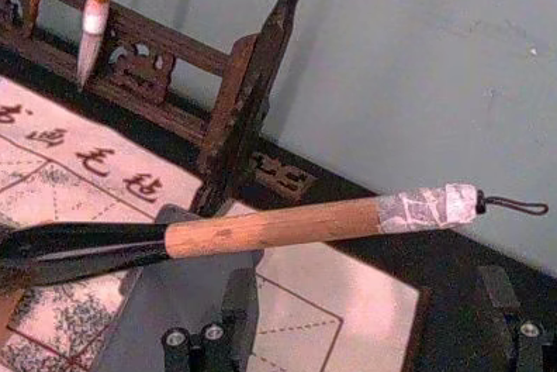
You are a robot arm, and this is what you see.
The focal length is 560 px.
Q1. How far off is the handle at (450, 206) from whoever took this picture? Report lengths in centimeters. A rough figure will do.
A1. 18 cm

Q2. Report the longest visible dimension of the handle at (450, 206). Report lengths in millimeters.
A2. 115 mm

